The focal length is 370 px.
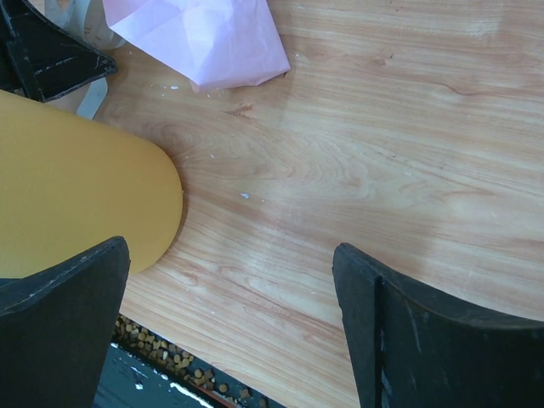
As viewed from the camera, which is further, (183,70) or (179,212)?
(179,212)

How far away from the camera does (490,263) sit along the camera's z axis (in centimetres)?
23.6

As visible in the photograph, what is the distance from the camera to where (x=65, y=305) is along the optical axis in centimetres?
9.3

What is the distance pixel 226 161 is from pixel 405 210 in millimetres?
143

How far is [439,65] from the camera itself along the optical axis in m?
0.26

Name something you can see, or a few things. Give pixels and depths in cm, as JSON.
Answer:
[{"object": "vase", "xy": [14, 183], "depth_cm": 17.3}]

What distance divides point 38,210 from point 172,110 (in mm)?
169

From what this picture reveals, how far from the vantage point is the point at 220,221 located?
0.30 meters

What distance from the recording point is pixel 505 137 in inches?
9.51

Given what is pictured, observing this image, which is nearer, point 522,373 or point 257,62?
point 522,373

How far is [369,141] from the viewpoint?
0.879 feet

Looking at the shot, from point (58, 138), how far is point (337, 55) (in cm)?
20.6

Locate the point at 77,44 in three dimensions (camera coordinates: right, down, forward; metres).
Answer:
(-0.163, -0.134, 0.292)

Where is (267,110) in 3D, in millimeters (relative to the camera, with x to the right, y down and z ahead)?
(-4, -75, 296)

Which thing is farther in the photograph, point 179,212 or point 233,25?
point 179,212

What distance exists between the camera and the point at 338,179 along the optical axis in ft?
0.89

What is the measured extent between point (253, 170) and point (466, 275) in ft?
0.54

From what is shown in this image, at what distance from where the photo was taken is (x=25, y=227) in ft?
0.60
